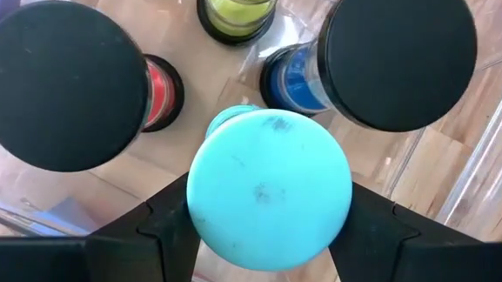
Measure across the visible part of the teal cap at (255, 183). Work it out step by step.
Actual size ≈ 4.5 cm
Edges: (196, 156), (342, 224)
Apparent size = √((342 − 196)² + (224 − 156)²) = 161 px
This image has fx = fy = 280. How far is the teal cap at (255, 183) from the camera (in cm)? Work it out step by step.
Depth = focal length × actual size ÷ apparent size = 280 × 4.5 ÷ 161 = 7.8 cm
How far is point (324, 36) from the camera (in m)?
0.08
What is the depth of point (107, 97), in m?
0.08
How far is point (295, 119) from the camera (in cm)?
7.5
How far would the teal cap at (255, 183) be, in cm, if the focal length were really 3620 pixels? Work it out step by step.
Depth = focal length × actual size ÷ apparent size = 3620 × 4.5 ÷ 161 = 101.2 cm
